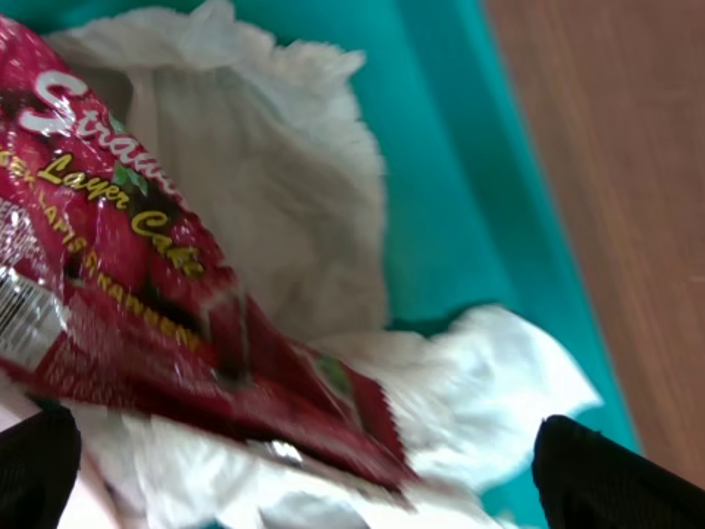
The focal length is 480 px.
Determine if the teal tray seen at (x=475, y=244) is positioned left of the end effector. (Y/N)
N.
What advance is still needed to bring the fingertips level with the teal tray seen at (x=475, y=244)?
66 millimeters.
